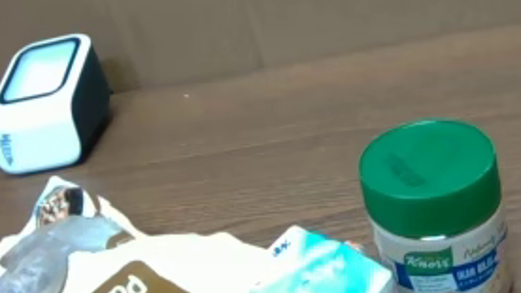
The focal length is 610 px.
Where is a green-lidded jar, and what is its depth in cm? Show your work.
Pixel: (431, 169)
Endpoints: (375, 231), (502, 213)
Size in pixels = sqrt((502 - 375)**2 + (231 - 213)**2) = 128 px
Real size ~ 5.8 cm
Depth = focal length * real size / size in pixels = 610 * 5.8 / 128 = 27.6 cm
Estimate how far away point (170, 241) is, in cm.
34.7
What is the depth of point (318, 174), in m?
0.450
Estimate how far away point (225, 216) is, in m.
0.434
